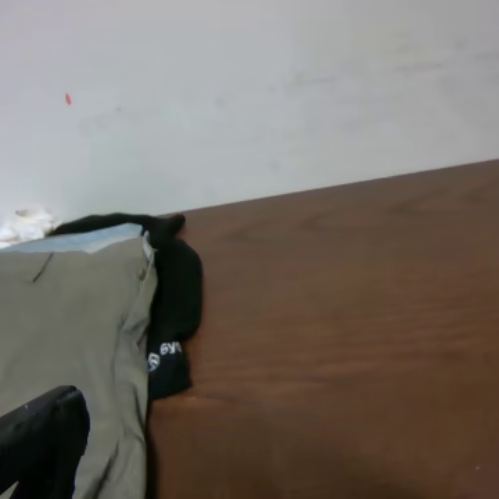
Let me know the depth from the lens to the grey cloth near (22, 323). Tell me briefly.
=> Maybe 36.9 cm.
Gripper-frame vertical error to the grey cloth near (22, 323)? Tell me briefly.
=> Move 14.5 cm down.
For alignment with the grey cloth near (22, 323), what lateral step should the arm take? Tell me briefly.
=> Just about 23.1 cm left.
